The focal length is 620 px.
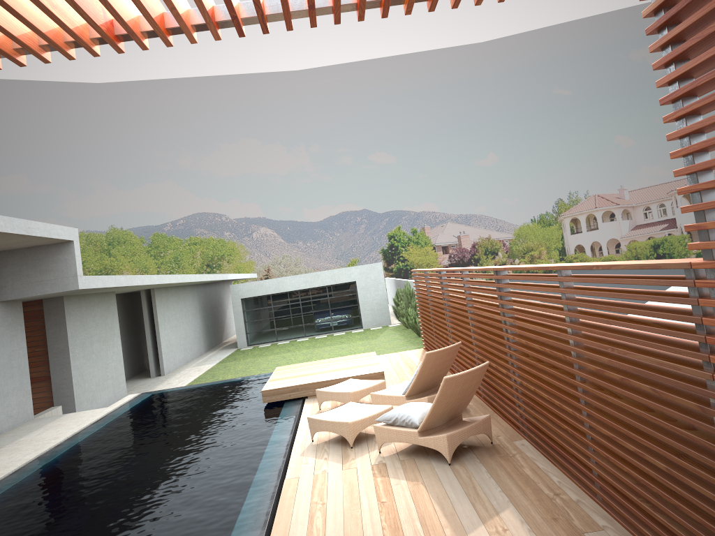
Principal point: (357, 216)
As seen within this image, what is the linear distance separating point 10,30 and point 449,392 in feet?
15.6

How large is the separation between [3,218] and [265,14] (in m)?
8.14

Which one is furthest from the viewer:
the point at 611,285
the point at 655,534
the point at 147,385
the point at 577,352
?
the point at 611,285

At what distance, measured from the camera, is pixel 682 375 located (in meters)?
3.21

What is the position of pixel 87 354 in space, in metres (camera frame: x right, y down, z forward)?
(-6.57, 3.36, 15.02)

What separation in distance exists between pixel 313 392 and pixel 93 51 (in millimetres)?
8044

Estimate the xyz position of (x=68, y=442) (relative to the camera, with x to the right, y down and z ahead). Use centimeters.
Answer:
(-443, 346, 945)

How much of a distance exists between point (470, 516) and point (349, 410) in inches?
118

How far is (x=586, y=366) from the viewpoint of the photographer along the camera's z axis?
4.29 metres

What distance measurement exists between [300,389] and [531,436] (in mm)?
4803

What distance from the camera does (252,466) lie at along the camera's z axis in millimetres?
6711

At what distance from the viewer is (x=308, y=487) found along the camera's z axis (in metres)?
5.75

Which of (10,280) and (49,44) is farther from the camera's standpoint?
(10,280)

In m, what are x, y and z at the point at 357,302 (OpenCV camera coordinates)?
(-0.02, 3.84, 27.42)

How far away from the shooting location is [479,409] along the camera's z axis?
7649mm

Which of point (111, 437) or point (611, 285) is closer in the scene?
point (111, 437)

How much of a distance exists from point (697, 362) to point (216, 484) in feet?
16.1

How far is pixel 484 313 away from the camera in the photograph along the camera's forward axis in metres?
7.17

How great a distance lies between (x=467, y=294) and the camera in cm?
813

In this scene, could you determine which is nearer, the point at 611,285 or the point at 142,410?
the point at 142,410

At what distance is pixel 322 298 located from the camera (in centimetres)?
2739

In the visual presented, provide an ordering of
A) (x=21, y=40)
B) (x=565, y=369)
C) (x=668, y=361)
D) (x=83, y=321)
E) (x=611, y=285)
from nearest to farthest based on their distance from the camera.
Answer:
(x=21, y=40), (x=668, y=361), (x=565, y=369), (x=83, y=321), (x=611, y=285)

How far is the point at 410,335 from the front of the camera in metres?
21.9
